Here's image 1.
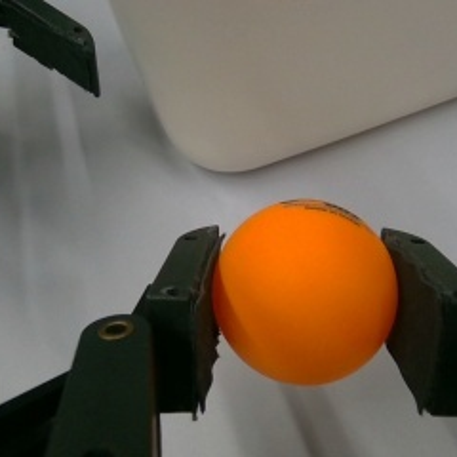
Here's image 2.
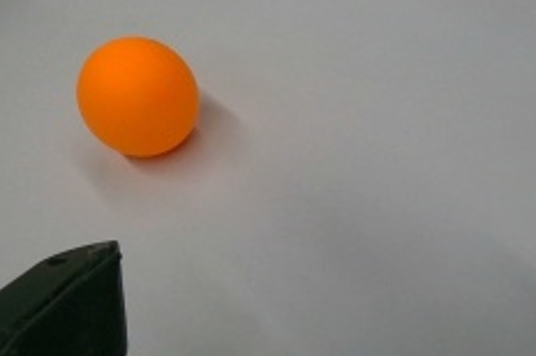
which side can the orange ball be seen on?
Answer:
left
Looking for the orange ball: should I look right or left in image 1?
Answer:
right
